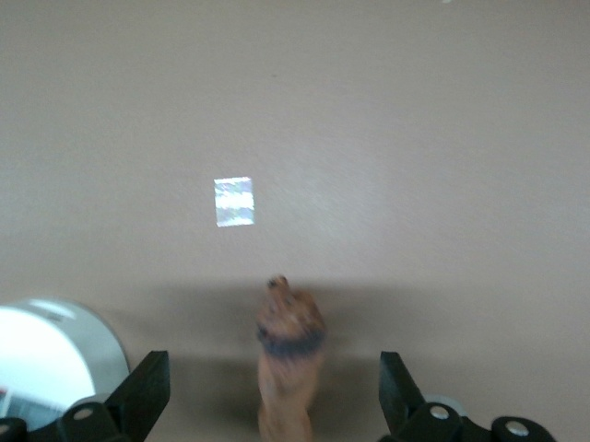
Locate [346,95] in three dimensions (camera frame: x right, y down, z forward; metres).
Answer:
(0.031, -0.084, 0.231)

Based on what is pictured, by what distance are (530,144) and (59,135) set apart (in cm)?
30.8

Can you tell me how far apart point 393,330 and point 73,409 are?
0.17 metres

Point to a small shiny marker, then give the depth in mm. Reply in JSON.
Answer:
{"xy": [234, 201], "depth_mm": 230}

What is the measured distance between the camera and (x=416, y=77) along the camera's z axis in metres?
0.23

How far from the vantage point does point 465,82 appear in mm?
230

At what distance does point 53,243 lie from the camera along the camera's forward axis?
0.758 feet

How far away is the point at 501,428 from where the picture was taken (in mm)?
95

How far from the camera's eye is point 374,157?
22.9cm

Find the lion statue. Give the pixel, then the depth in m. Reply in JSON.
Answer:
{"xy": [289, 354], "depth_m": 0.163}

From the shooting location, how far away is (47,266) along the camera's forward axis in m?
0.23

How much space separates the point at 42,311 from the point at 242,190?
0.445 ft

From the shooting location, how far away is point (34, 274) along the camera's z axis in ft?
0.76

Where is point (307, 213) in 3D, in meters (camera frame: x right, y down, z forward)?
(0.006, -0.008, 0.229)

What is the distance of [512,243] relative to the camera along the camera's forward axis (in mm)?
225

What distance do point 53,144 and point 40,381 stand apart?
0.15 meters
